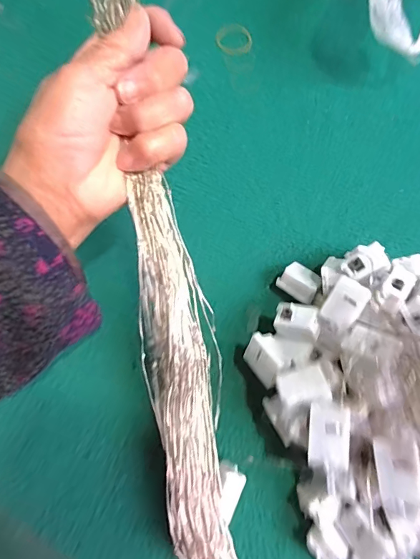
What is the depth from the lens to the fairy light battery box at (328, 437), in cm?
19.9
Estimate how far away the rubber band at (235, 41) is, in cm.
36.4
